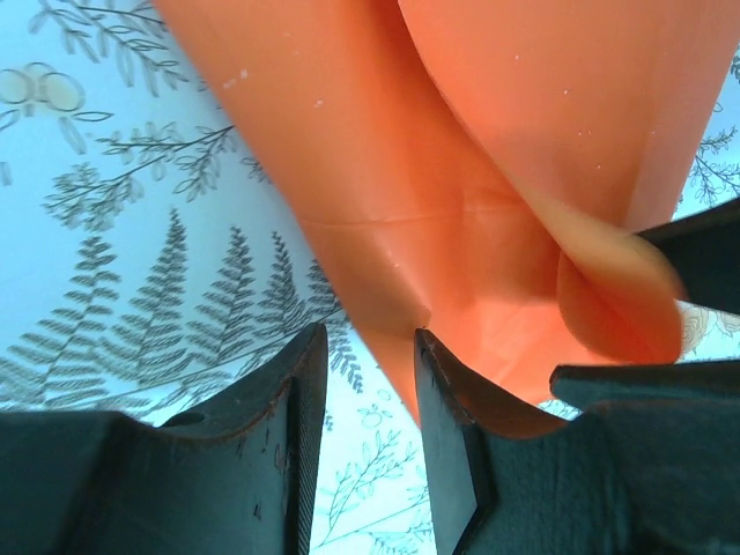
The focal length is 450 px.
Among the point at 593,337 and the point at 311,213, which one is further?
the point at 593,337

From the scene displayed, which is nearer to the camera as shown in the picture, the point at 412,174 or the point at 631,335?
the point at 412,174

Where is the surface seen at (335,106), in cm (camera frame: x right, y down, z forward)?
(-0.8, -4.9, 12.9)

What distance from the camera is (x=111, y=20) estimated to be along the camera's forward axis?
0.116 m

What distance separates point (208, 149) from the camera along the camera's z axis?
13.2 centimetres

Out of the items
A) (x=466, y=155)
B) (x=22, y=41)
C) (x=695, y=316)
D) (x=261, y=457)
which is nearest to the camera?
(x=261, y=457)

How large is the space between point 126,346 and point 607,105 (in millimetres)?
180

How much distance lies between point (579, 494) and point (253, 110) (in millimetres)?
120

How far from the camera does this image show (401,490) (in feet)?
0.621

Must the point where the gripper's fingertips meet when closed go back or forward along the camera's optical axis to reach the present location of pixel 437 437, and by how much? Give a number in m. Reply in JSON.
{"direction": "back", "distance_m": 0.039}

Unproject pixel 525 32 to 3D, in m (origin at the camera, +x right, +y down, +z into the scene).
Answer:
(0.052, -0.080, 0.146)

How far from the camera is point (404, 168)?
5.60 inches

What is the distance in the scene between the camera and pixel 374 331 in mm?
162

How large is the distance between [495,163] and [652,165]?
67 millimetres

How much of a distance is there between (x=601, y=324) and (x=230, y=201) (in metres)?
0.143

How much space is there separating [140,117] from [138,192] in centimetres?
2.1

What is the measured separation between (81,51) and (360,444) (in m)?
0.155

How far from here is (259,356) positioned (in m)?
0.153

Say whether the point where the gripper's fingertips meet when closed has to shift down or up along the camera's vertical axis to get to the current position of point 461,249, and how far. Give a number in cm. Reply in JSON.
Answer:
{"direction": "up", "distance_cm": 2.9}

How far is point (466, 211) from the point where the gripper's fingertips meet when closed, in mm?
55

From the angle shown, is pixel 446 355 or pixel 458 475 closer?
pixel 458 475

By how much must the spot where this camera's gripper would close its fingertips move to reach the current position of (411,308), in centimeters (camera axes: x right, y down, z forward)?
(1.4, -0.9, 0.5)

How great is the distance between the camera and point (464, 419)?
0.078 metres

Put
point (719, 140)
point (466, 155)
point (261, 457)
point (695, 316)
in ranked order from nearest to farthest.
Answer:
point (261, 457) → point (466, 155) → point (719, 140) → point (695, 316)

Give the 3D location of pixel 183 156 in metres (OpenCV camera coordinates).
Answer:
(-0.052, -0.035, 0.130)

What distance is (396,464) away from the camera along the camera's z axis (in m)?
0.185

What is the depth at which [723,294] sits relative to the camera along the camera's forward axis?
5.97 inches
